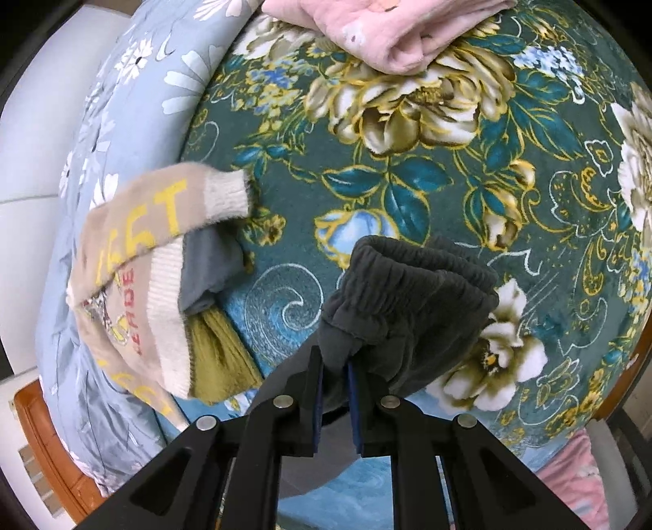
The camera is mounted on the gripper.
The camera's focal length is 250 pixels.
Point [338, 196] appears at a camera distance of 25.0 cm.
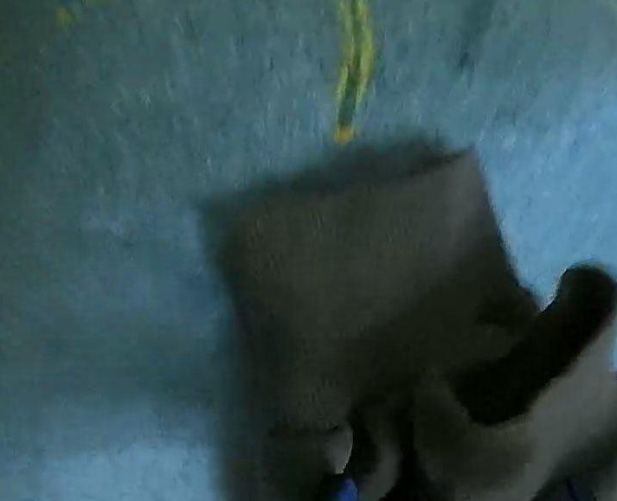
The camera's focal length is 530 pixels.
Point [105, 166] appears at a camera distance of 13.0 cm.
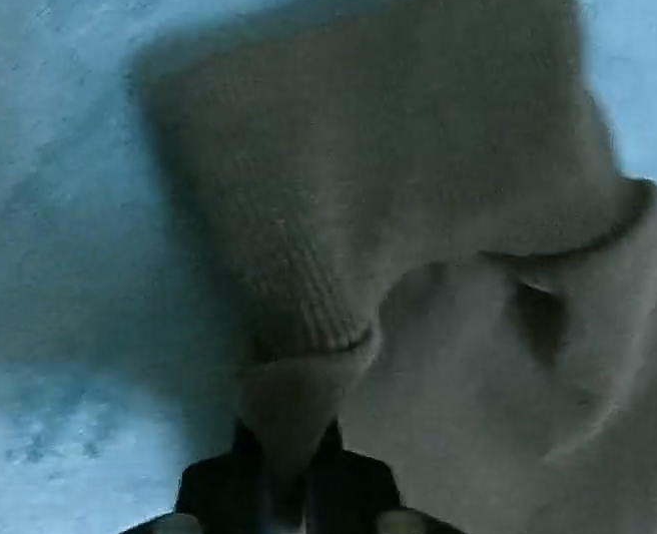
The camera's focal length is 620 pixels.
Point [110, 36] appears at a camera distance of 10.1 cm.
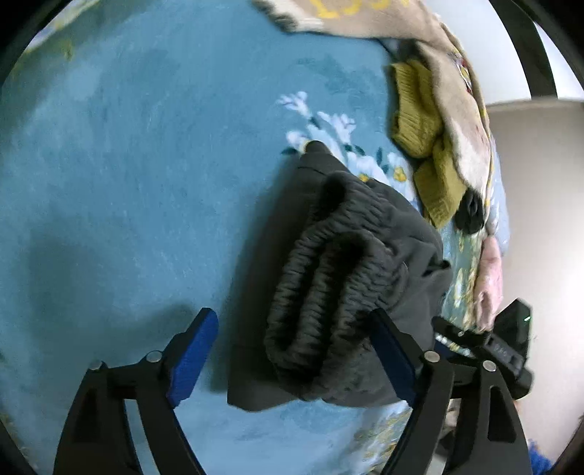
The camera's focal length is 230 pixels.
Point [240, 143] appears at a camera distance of 15.1 cm.
